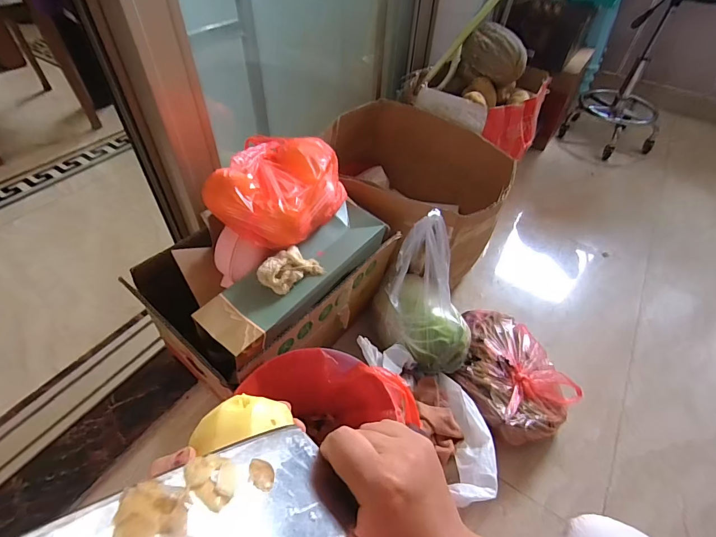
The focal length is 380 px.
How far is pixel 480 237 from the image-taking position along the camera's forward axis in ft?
2.95

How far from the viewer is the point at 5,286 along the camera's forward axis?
93.3 cm

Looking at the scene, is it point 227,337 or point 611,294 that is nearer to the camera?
point 227,337

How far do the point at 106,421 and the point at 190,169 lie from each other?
0.53 meters

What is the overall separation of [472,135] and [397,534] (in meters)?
0.99

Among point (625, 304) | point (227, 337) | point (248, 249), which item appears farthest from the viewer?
point (625, 304)

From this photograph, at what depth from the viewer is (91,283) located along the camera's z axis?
970 mm

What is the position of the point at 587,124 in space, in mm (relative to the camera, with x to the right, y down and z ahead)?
(1060, -662, 1736)

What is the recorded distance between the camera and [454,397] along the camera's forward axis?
734 millimetres

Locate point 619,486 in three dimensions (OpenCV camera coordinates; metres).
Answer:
(0.510, 0.426, 0.735)

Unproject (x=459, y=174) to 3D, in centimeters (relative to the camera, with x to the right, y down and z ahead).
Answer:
(29.6, -27.5, 110.3)

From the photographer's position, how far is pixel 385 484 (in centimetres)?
22.8

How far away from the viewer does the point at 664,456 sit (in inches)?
30.88

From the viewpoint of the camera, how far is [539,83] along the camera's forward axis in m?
1.13

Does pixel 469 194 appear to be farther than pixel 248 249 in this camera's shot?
Yes

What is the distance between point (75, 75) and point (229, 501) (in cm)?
175.4

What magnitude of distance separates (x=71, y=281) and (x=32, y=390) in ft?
0.94

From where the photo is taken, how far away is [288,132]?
998 mm

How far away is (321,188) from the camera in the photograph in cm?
62.8

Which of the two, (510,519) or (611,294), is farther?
(611,294)

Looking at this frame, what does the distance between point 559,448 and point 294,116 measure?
994 mm

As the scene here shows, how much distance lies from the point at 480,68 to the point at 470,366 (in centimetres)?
90.4

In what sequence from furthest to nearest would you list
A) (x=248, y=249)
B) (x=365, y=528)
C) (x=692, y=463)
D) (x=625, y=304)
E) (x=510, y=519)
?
(x=625, y=304) > (x=692, y=463) > (x=510, y=519) > (x=248, y=249) > (x=365, y=528)
